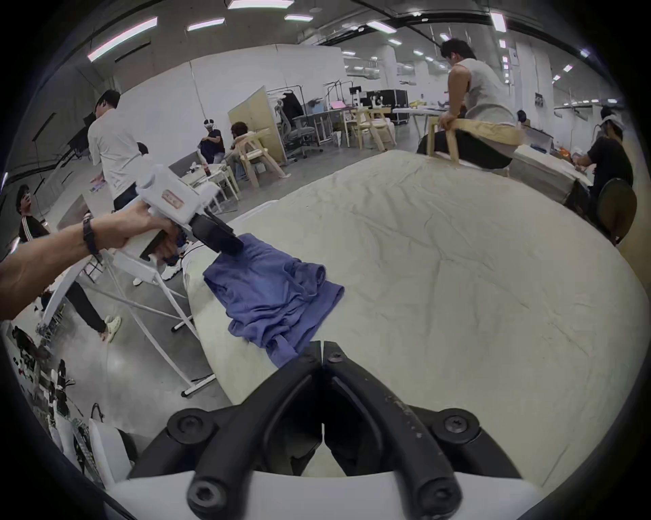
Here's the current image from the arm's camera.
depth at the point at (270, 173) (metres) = 2.701
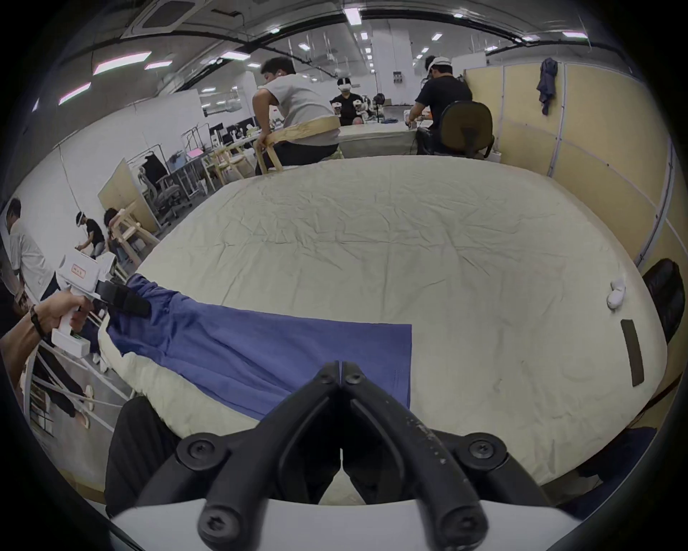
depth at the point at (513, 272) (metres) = 0.292
